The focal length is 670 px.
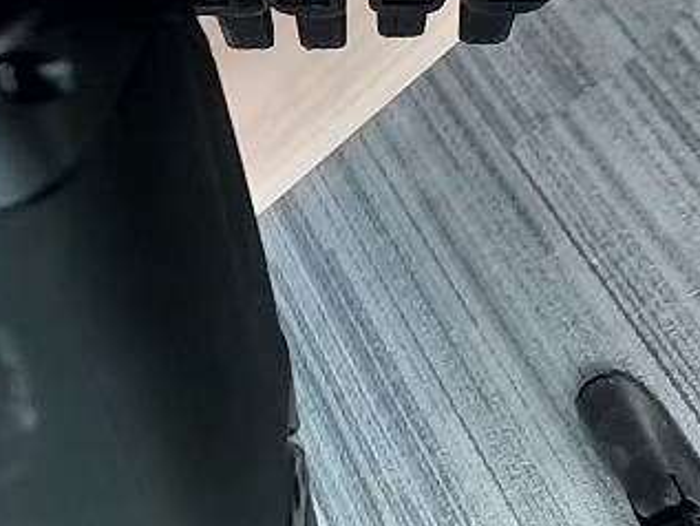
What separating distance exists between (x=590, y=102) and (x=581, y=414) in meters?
0.27

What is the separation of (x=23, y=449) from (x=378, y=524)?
2.291 feet

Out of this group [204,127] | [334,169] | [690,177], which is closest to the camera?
[204,127]

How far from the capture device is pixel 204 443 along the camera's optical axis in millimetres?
65

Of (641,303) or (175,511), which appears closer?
(175,511)

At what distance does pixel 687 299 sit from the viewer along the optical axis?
0.55 metres

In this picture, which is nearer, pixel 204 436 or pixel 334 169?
pixel 204 436

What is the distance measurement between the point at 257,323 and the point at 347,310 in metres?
0.65

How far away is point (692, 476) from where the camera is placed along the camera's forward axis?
1.792ft

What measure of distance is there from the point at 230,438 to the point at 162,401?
10 mm

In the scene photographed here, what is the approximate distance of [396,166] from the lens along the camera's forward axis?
0.68 m

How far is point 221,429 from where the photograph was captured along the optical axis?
6.7 cm

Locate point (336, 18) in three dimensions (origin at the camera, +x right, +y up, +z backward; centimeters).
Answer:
(-0.3, 4.8, -12.7)

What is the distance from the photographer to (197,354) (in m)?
0.06

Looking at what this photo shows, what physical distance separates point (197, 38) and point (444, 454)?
65.0 centimetres

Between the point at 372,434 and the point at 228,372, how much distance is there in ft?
2.19

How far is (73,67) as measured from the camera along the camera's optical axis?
0.05 meters

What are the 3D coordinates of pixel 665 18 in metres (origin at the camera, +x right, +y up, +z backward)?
(0.270, 0.209, -0.546)

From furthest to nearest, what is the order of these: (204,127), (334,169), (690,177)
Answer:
(334,169) → (690,177) → (204,127)

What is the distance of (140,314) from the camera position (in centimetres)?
5.6

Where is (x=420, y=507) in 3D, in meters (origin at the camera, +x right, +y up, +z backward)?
(0.069, -0.235, -0.686)

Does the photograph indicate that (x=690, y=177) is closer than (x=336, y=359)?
Yes

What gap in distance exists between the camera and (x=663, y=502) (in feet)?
1.75
